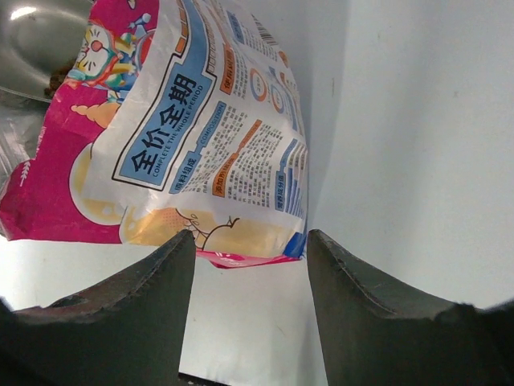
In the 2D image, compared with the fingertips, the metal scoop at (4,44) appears higher.
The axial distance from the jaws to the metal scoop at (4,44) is 15.6 centimeters.
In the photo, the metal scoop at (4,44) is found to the left of the gripper.
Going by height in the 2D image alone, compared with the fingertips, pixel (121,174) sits higher.
